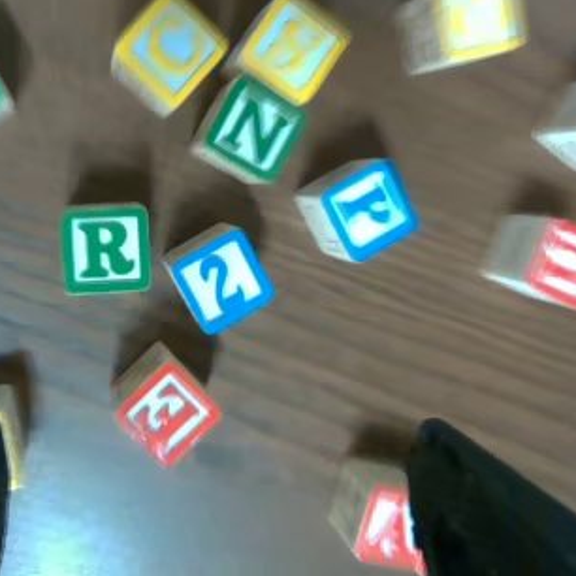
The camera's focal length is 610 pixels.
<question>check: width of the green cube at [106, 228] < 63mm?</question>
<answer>yep</answer>
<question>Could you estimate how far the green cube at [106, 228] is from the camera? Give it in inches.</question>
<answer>The camera is 8.4in from the green cube at [106, 228].</answer>
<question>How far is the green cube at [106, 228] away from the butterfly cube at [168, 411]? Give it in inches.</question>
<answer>Approximately 2.8in.</answer>
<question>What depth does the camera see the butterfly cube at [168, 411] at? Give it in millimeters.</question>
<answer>The depth is 224mm.</answer>
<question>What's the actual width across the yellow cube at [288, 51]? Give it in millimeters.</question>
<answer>I'd estimate 32mm.</answer>
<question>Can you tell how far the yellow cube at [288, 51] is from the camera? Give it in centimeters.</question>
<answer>22.0cm.</answer>
